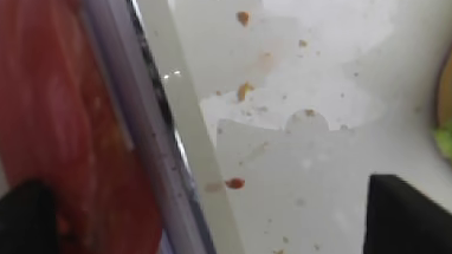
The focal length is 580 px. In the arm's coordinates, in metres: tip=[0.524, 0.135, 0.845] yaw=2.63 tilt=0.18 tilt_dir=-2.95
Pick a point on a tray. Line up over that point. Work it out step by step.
Tray: at (325, 6)
Going straight down, the gripper lands at: (182, 124)
Offset right in the image: about 0.045 m
Offset up in the image: about 0.037 m
Image right, in the arm's axes = (cos(yaw), sin(yaw)) = (cos(2.63), sin(2.63)) = (-0.872, 0.490)
Image up, in the arm's axes = (-sin(yaw), cos(yaw)) = (-0.490, -0.872)
Move = offset right * image right + offset up * image up = 0.045 * (-0.872, 0.490) + 0.037 * (-0.490, -0.872) = (-0.057, -0.010) m
Goal = tip + move = (0.524, 0.135) + (-0.057, -0.010) = (0.467, 0.125) m
Distance to move = sqrt((-0.057)^2 + (-0.010)^2) = 0.058 m
Lined up before moving (within 0.02 m)? 0.058 >= 0.02, so no
